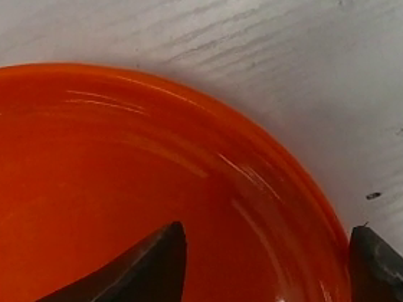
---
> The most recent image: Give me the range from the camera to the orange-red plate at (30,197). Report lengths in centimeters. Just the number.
17.0
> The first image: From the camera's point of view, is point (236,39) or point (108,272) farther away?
point (236,39)
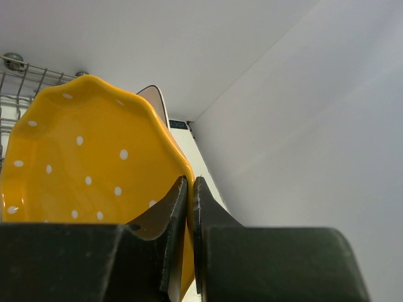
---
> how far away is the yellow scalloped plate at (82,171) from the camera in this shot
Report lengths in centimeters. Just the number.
19.3
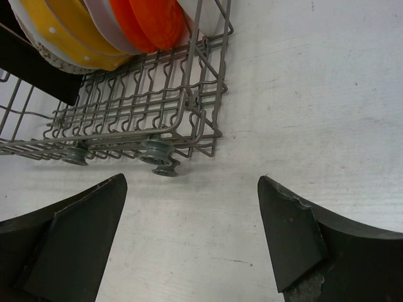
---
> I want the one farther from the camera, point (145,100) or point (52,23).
point (145,100)
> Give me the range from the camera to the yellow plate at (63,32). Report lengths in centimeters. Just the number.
28.9
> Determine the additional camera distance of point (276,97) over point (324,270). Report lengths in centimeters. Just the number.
19.4
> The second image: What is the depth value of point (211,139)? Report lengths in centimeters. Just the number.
83.2
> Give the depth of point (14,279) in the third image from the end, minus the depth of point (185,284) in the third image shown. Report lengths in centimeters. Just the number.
-7.8
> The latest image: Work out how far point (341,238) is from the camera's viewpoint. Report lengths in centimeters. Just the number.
6.3
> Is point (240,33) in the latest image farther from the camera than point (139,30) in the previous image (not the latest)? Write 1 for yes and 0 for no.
0
